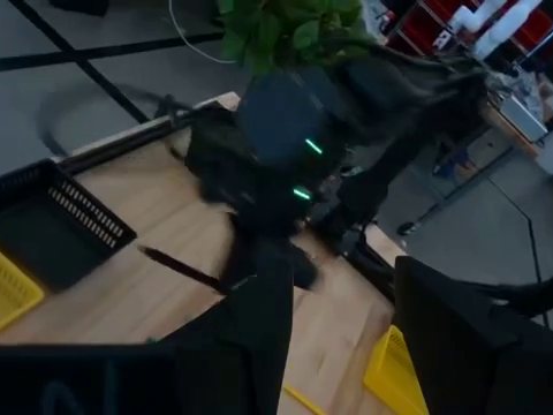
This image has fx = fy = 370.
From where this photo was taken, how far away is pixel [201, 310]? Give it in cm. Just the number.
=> 55.4
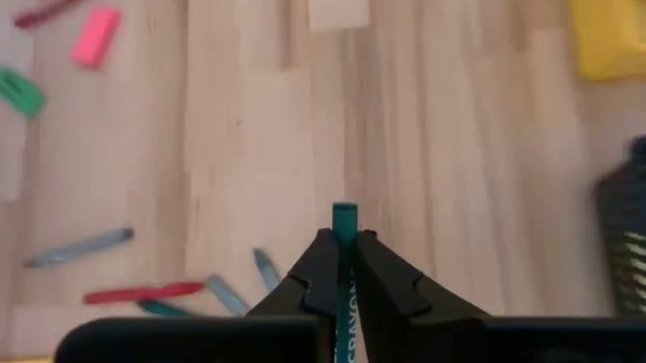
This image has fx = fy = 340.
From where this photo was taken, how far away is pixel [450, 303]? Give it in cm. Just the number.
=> 6.3
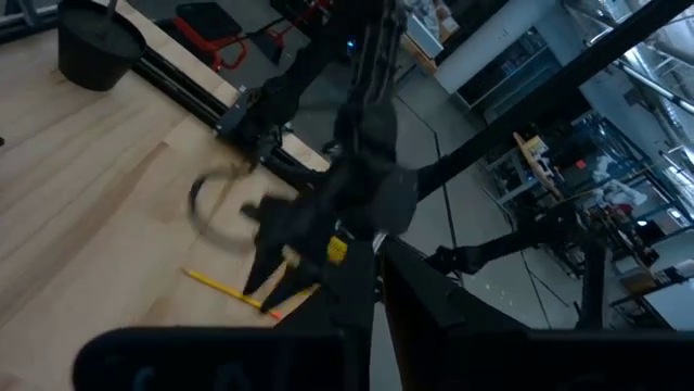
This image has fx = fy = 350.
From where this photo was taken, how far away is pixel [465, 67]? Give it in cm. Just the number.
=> 542.0
